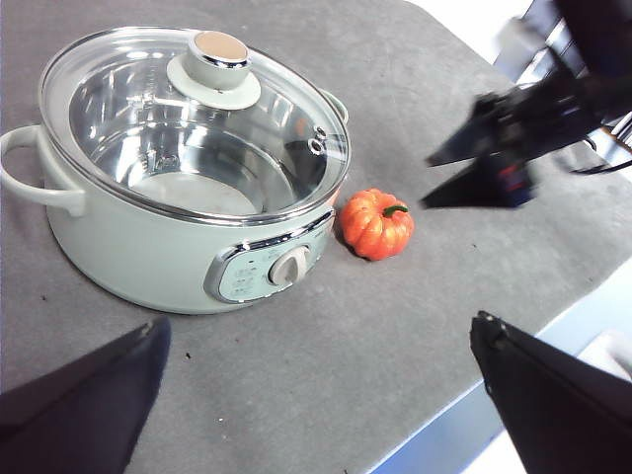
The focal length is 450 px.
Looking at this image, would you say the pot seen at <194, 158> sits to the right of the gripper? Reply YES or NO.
NO
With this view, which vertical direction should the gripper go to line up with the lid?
Up
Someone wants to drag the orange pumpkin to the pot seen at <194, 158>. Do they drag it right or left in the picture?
Left
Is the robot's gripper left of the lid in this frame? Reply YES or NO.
NO
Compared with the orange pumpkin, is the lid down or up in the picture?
Up
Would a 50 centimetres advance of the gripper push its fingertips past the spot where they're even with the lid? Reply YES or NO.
YES
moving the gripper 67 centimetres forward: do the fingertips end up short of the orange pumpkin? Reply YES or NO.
NO
